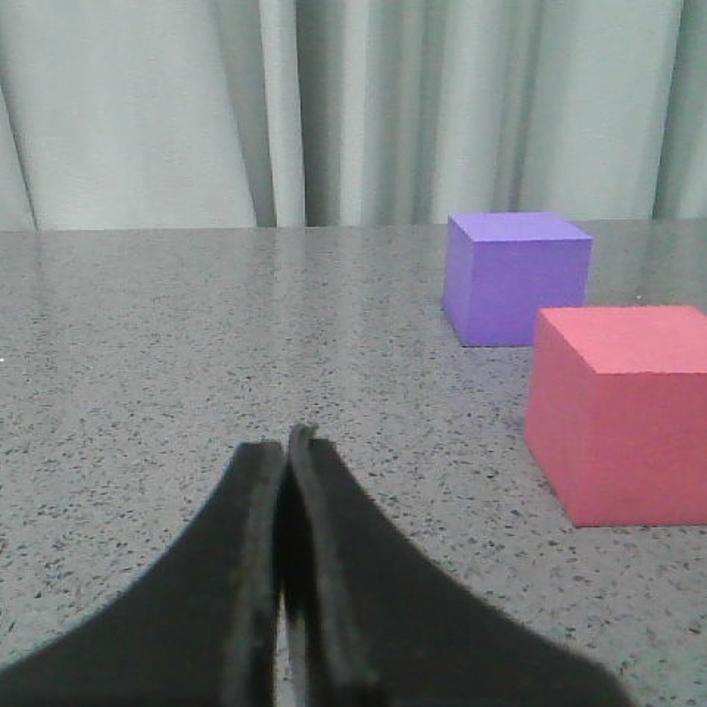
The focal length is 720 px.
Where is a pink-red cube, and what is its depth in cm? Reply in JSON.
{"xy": [642, 414], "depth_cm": 23.4}
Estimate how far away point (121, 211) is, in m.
0.65
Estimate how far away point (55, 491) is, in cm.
27.6
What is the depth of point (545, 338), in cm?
27.6
